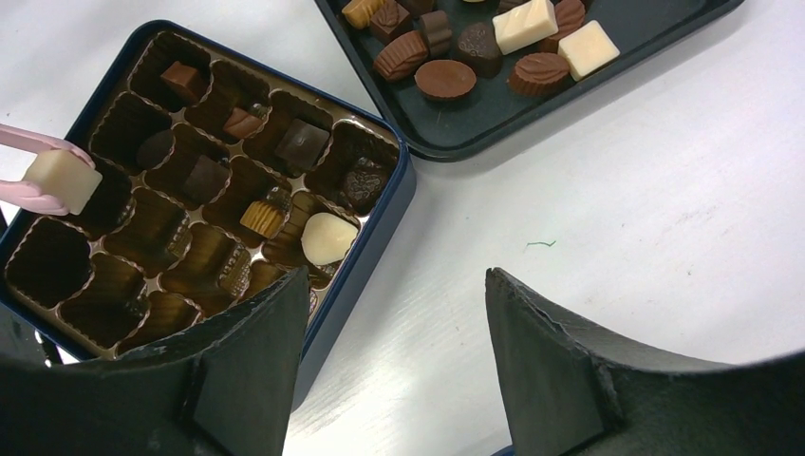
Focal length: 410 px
> Find: distance between gripper tips and the black tray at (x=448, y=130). Measure in millimetres. Digits only.
144
